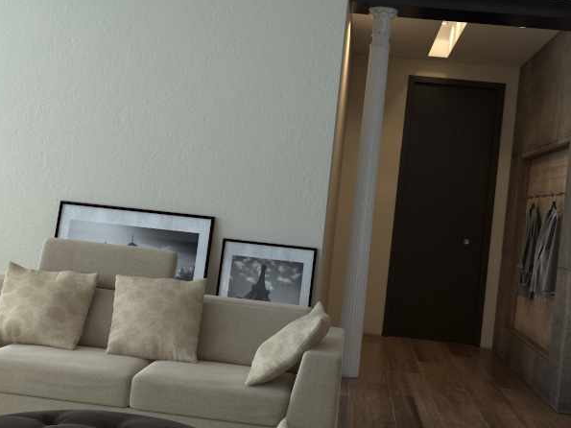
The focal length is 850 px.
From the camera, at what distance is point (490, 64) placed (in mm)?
9028

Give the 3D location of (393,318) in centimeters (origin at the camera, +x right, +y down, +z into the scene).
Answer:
(117, 112, 920)

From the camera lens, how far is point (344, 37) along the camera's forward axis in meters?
6.25

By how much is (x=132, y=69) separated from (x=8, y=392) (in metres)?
2.95

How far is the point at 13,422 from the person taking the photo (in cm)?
316

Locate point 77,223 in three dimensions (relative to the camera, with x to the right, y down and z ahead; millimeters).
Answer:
(-1561, 68, 6370)

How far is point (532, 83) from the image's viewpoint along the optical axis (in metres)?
8.26

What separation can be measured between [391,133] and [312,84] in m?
3.00

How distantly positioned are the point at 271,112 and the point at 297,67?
0.38 m

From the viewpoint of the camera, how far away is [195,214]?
250 inches

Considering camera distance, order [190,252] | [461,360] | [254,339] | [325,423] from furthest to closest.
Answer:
[461,360] → [190,252] → [254,339] → [325,423]

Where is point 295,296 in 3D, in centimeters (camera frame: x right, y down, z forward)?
(7, 60, 619)

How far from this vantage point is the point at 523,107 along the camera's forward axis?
860 cm

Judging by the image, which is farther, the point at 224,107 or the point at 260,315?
the point at 224,107

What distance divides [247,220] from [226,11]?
5.15 ft

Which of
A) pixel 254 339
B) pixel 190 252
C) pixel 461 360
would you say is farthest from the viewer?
pixel 461 360

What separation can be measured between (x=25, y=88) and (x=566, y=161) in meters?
4.35

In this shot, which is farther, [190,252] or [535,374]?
[535,374]

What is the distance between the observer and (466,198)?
9138mm

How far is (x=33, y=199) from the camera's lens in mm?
6444

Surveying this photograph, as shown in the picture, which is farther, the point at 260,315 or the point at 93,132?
the point at 93,132

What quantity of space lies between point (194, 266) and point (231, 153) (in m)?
0.88

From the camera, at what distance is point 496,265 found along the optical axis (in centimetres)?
902
